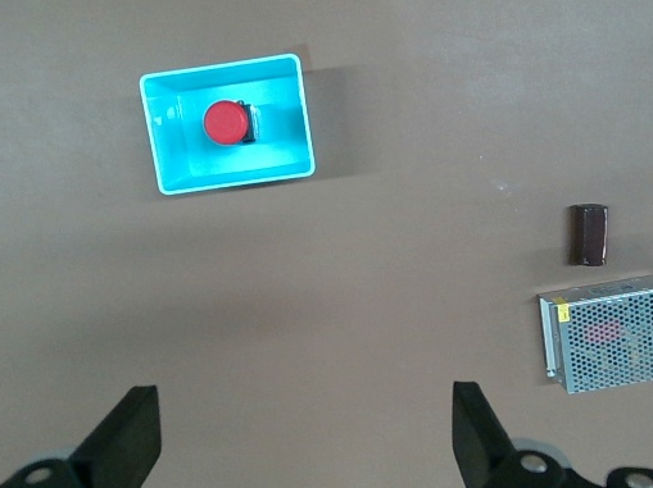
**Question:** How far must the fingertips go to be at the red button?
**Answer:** 12.4 in

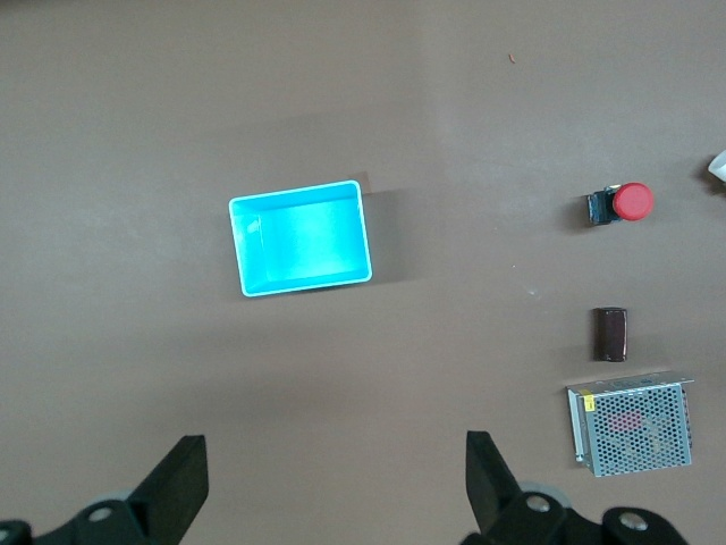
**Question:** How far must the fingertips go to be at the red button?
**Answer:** 16.7 in

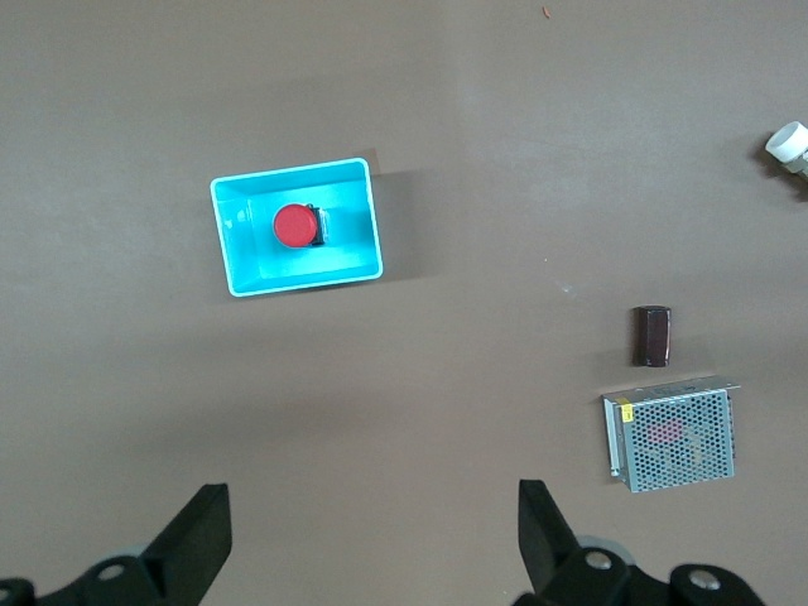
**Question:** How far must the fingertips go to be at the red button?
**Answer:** 12.4 in

